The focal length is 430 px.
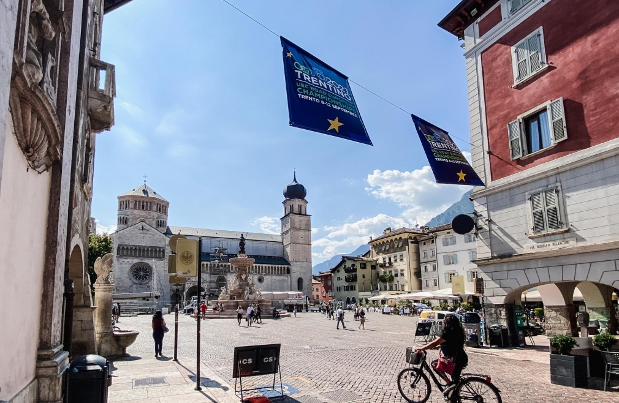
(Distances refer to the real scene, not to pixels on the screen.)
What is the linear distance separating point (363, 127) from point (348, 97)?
2.59ft

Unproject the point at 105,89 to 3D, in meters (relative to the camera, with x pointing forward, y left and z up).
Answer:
(12.05, 5.75, 3.17)

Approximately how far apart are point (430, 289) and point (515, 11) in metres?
49.0

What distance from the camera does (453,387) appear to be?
6977 millimetres

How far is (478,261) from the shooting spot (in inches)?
685

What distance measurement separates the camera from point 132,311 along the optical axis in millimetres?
59000

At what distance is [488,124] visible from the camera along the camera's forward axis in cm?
1798

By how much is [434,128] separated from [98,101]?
10.1 m

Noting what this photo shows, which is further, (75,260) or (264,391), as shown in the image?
(75,260)

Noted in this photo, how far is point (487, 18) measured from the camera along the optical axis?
18.4 metres

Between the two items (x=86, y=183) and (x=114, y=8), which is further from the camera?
(x=114, y=8)

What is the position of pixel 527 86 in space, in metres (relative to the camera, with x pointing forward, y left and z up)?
(16.11, -8.20, 4.35)

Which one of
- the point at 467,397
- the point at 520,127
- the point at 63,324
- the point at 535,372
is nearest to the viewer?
the point at 467,397

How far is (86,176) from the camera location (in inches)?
487

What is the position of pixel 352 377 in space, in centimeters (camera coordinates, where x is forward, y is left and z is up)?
(1087, -110, -447)

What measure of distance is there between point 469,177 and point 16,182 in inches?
528

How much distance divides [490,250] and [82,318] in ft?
48.4

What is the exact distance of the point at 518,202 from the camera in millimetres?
15906

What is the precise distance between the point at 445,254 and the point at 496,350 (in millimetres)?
44126

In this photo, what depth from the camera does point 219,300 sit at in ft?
160

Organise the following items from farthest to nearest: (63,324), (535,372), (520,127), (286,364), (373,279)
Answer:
(373,279)
(520,127)
(286,364)
(535,372)
(63,324)

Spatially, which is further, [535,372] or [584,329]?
[584,329]

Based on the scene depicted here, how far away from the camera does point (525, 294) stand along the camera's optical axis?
28.5m
